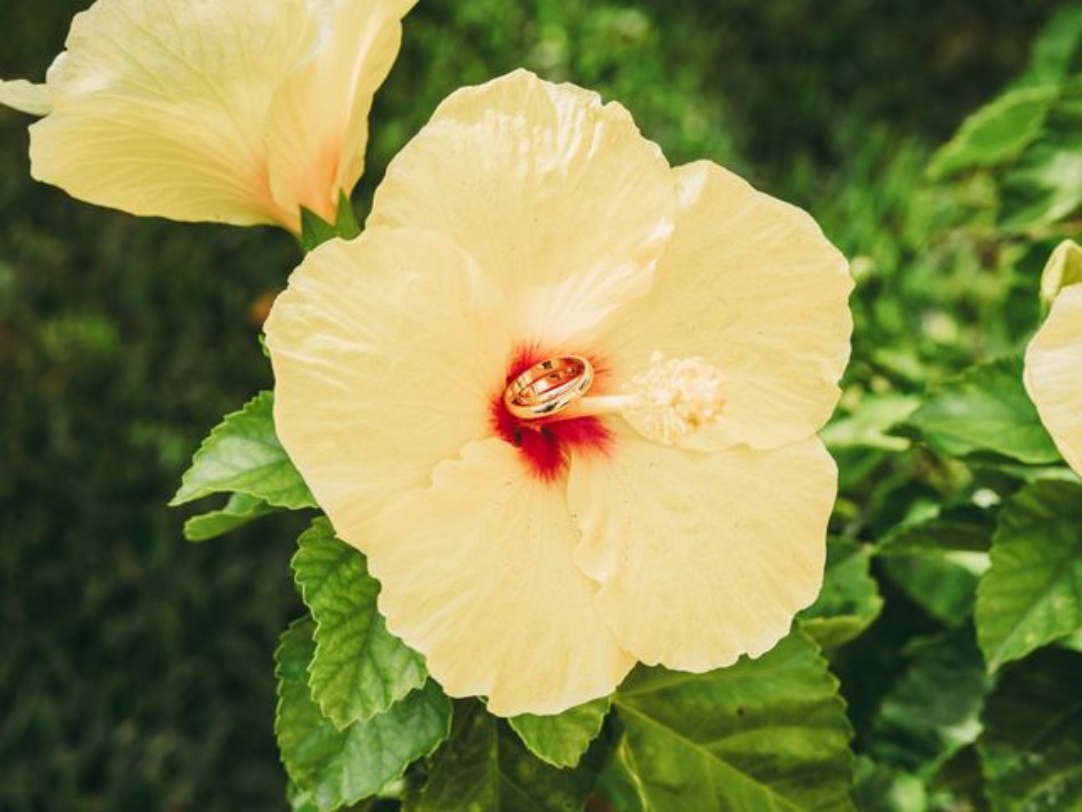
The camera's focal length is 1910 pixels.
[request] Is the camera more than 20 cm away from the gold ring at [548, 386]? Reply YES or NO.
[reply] YES.
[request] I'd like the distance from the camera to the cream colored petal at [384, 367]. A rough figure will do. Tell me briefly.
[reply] Depth: 41 cm.
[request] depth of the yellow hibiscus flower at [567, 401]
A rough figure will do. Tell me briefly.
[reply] 44 cm from the camera.
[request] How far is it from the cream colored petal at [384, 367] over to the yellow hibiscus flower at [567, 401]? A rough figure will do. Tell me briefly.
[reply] Just about 5 cm.
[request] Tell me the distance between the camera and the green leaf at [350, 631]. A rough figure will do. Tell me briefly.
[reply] Somewhere near 45 cm.
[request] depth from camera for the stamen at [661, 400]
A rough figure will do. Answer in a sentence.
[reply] The depth is 43 cm.
